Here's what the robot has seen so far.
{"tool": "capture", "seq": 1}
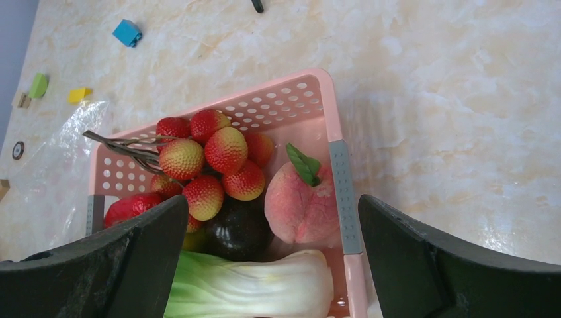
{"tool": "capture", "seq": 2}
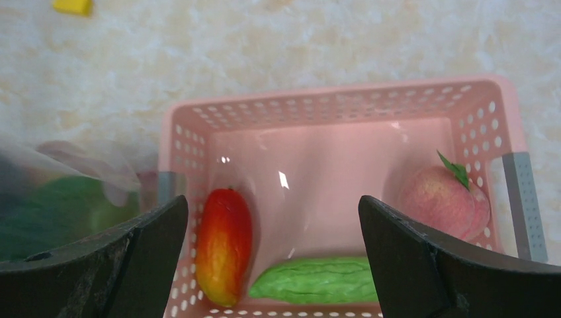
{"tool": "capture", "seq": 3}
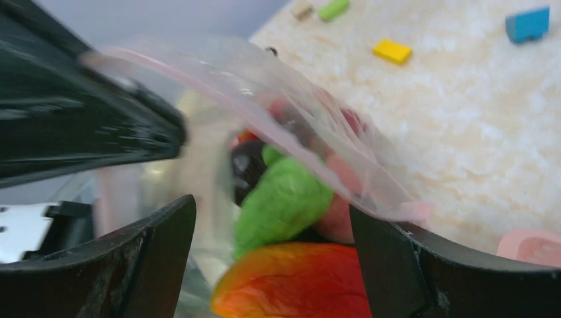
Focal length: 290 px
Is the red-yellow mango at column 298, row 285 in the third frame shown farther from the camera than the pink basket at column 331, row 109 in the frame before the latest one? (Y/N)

N

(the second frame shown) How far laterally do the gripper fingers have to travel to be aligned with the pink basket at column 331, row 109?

Right by 5.4 centimetres

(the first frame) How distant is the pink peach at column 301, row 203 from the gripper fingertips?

7.8 centimetres

